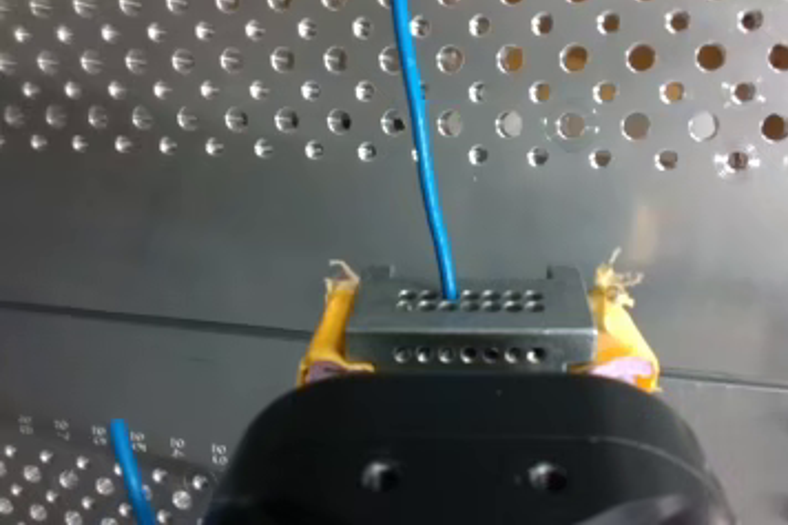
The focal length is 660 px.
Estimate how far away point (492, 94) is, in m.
0.21
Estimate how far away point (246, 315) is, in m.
0.26
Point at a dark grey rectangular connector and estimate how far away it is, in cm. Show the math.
Location: (516, 326)
Endpoints: (350, 320), (592, 320)
Size in pixels = 592 - 350 = 242 px
Real size ≈ 4.2 cm
Distance = focal length · real size / size in pixels = 660 · 4.2 / 242 = 11.5 cm
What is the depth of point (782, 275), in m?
0.20
